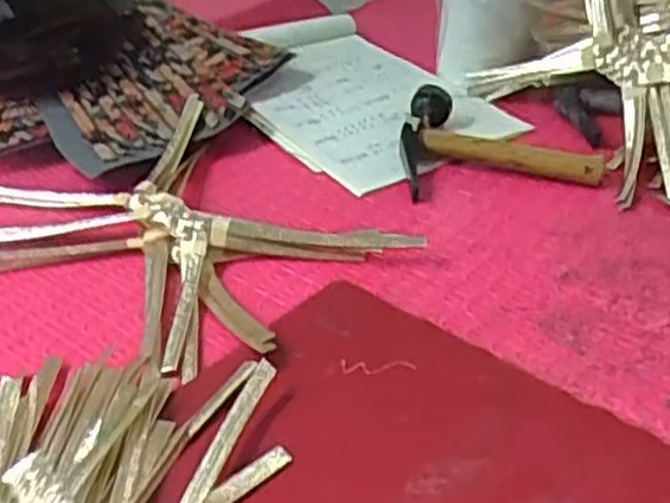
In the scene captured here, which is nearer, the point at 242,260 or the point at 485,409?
the point at 485,409

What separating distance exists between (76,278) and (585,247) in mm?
339

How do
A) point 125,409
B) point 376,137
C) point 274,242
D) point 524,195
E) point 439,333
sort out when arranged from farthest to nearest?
point 376,137 > point 524,195 > point 274,242 > point 439,333 > point 125,409

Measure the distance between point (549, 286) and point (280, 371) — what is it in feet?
0.639

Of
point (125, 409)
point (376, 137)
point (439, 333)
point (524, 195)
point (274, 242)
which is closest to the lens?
point (125, 409)

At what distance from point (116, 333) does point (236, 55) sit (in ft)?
1.133

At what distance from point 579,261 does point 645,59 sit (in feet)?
0.690

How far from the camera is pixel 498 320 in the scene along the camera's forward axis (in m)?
0.506

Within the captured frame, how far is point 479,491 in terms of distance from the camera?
37.4cm

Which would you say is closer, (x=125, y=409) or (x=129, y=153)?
(x=125, y=409)

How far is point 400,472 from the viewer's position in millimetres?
379

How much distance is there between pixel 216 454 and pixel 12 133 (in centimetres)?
37.3

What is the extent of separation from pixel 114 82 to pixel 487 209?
0.327 meters

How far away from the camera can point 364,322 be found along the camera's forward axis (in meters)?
0.470

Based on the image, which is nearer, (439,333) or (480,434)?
(480,434)

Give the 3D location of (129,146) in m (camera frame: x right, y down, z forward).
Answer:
(-0.157, -0.081, 0.637)

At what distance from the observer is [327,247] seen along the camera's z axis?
1.794 ft

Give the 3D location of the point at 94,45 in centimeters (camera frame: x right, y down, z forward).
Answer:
(-20.6, -17.6, 71.0)

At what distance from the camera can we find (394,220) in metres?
0.598

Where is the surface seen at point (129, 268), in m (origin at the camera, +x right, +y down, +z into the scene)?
(-0.134, 0.011, 0.542)

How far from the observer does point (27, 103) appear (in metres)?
0.661

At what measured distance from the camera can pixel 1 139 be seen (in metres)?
0.636

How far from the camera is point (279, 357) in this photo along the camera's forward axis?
1.447 ft
